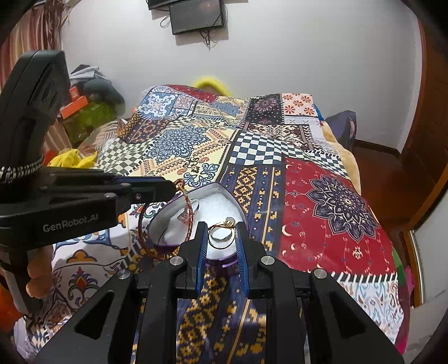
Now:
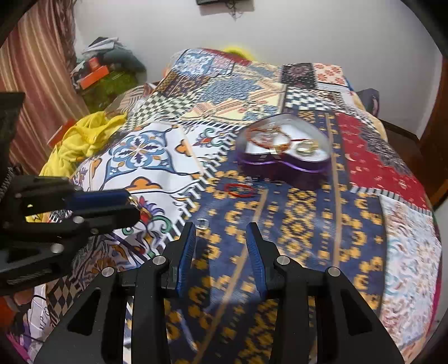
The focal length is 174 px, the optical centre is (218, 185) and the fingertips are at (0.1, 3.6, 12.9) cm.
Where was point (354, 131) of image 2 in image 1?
[304, 188]
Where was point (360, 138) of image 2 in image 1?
[309, 198]
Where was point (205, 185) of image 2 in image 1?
[129, 262]
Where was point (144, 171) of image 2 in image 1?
[84, 244]
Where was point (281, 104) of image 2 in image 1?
[223, 161]
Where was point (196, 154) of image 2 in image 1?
[129, 226]
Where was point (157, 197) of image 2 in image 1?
[92, 269]
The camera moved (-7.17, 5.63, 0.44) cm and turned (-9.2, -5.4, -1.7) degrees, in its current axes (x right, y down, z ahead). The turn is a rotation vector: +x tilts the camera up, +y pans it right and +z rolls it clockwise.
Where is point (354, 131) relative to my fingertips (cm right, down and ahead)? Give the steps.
Same point in image 1: (304, 188)
Lens distortion: too large to triangulate
Depth ≈ 18.8 cm
Right of the camera ≈ 20.1 cm
Down from the camera ≈ -8.0 cm
Offset = (right, down, depth) - fingertips = (20.1, -8.0, 18.8) - (0.1, 3.6, 12.9) = (20.0, -11.6, 5.9) cm
Would the fingertips close on that exact spot? no
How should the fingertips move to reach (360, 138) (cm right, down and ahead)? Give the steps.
Same point in image 1: (309, 198)
Lens distortion: too large to triangulate
Depth ≈ 17.6 cm
Right of the camera ≈ 20.1 cm
Down from the camera ≈ -6.7 cm
Offset = (right, down, depth) - fingertips = (20.1, -6.7, 17.6) - (0.1, 3.6, 12.9) = (20.0, -10.3, 4.7) cm
Would the fingertips close on that exact spot? no
